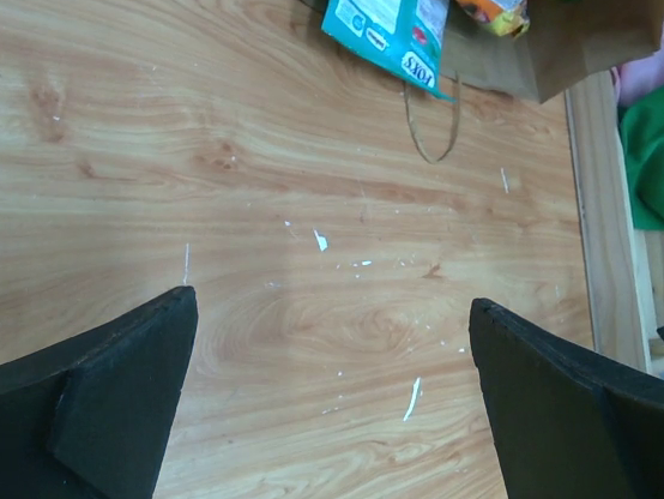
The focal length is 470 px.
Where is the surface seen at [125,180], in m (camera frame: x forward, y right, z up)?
(0.233, -0.103, 0.034)

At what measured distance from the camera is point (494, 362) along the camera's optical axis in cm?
12.6

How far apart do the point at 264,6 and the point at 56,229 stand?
7.64 inches

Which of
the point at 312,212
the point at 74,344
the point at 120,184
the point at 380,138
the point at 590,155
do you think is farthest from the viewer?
the point at 590,155

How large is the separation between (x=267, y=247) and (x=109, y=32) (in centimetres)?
14.1

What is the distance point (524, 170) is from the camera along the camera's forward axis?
1.649 ft

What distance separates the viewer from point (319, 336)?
0.978 feet

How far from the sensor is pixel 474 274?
1.365 ft

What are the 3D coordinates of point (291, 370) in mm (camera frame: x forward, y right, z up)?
(281, -24, -72)

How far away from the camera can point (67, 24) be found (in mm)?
225

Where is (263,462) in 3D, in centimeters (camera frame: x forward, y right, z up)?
(26.1, -3.8, -11.9)

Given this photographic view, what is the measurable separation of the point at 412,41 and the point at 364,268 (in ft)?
0.593

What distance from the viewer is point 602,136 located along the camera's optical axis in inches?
22.20

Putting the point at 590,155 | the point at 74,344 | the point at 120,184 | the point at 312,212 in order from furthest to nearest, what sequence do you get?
the point at 590,155
the point at 312,212
the point at 120,184
the point at 74,344

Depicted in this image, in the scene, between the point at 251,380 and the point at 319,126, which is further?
the point at 319,126

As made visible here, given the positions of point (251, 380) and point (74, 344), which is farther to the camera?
point (251, 380)

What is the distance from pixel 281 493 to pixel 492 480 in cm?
21.6

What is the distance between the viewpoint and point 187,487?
0.233 meters

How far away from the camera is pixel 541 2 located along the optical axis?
0.493m

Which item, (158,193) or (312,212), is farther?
(312,212)

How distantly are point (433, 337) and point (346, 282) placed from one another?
0.098 m

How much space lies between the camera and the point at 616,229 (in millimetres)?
546

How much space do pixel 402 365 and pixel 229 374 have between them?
139 mm
